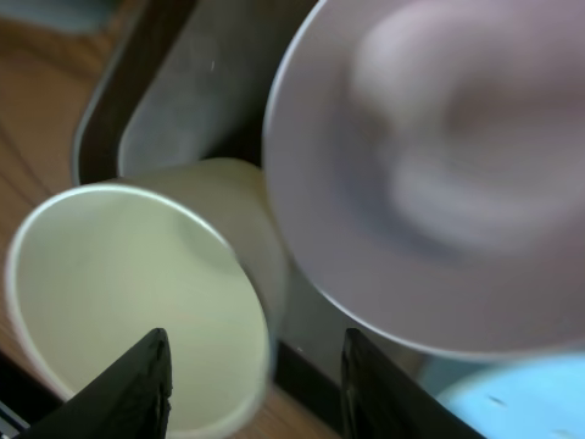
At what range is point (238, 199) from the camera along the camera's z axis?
11.4cm

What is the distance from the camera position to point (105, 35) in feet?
0.520

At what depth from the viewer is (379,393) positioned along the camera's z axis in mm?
72

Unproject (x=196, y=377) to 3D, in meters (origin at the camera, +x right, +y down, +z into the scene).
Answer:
(-0.030, 0.049, 0.120)

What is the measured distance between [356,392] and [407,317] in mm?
52

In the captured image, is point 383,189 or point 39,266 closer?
point 39,266

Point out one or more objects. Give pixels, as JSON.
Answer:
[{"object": "blurred cup", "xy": [134, 304]}]

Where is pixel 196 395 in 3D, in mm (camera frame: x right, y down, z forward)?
(-28, 52, 114)

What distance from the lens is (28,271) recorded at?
0.104 m

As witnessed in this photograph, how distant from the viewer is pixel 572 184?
0.473ft

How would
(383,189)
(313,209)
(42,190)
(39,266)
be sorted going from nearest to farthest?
(39,266), (313,209), (383,189), (42,190)

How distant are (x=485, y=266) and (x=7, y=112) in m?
0.222

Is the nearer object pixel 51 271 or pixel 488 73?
pixel 51 271

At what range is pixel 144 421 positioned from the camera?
7.3 centimetres

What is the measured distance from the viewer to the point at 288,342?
0.190m

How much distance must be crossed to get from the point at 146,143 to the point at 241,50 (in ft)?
0.189

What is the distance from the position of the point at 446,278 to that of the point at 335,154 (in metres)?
0.061

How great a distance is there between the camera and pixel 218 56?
5.97 inches
